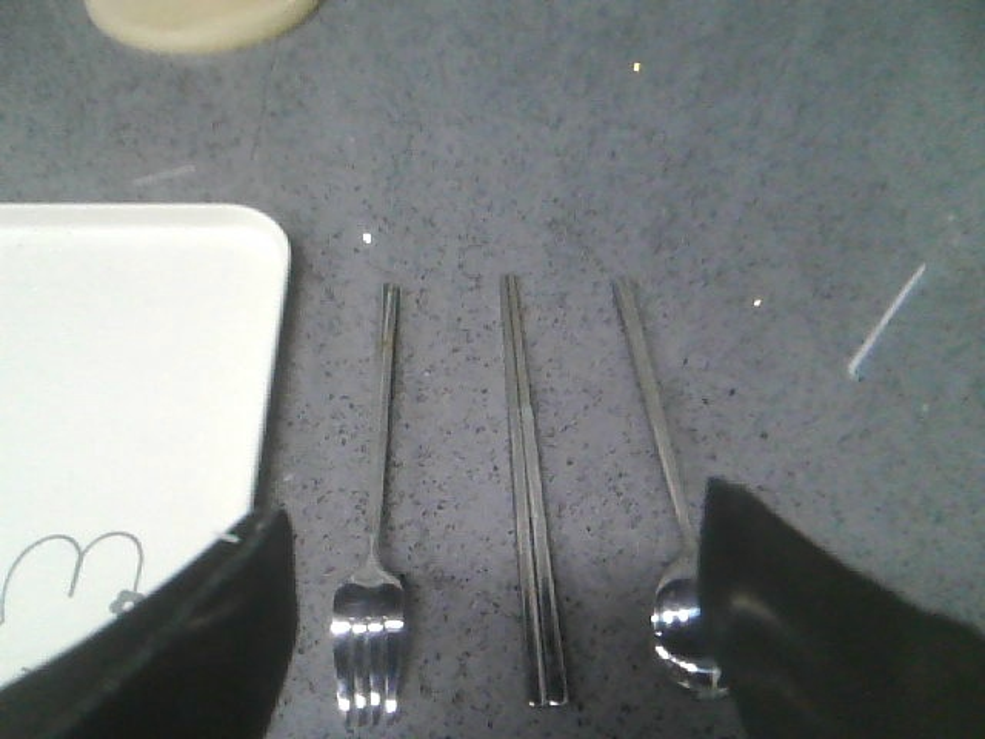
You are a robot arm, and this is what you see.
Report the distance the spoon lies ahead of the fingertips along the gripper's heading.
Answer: 4.5 inches
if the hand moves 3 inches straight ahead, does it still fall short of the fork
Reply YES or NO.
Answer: YES
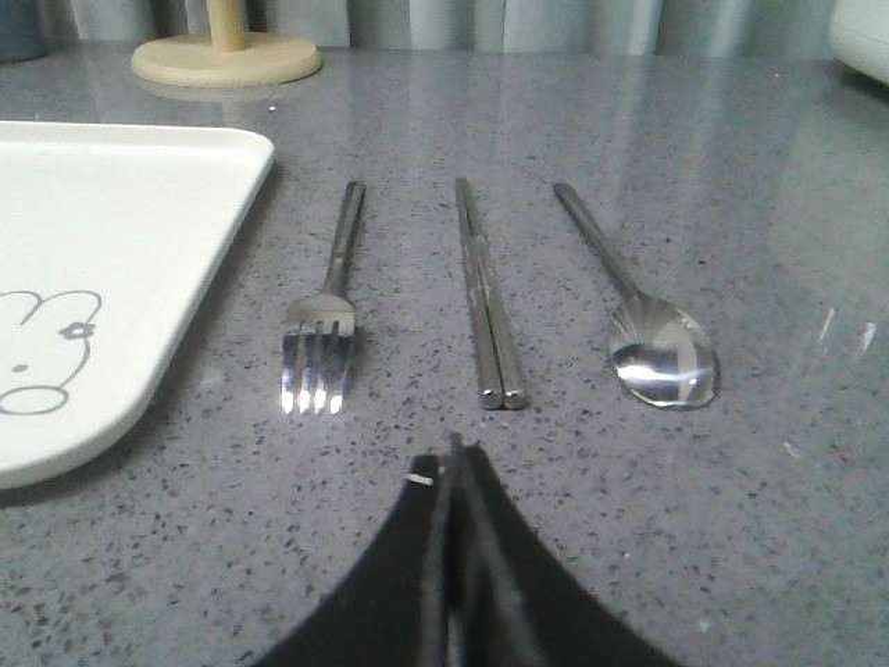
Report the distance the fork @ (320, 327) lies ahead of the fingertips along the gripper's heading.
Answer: 4.6 inches
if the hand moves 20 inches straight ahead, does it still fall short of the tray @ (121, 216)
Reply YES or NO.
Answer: NO
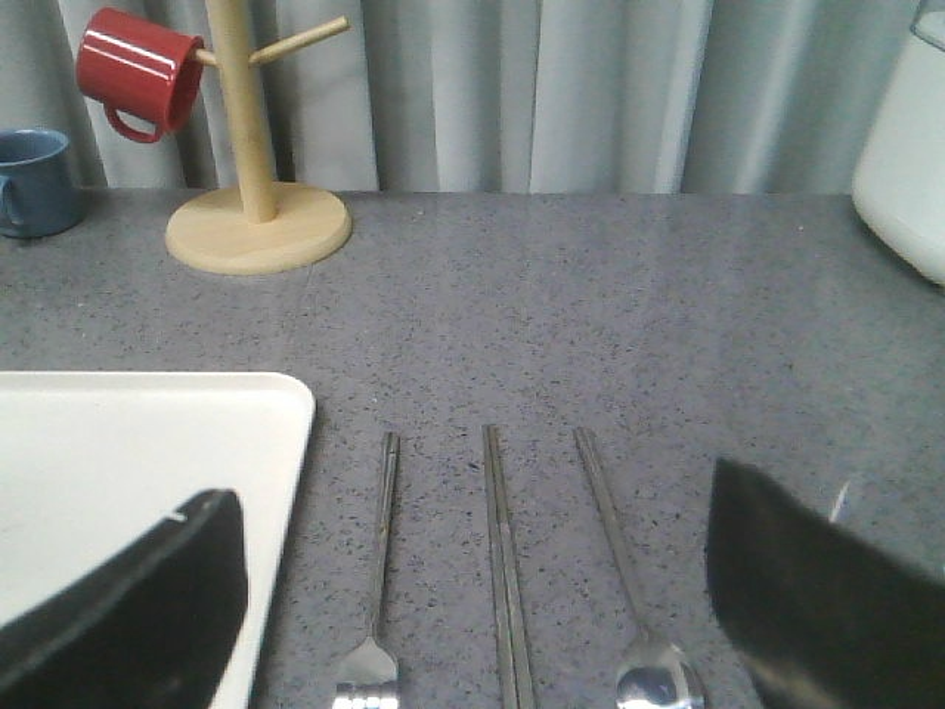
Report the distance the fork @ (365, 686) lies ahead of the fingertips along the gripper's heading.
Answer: 5.2 inches
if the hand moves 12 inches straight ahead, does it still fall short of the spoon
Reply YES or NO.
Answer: NO
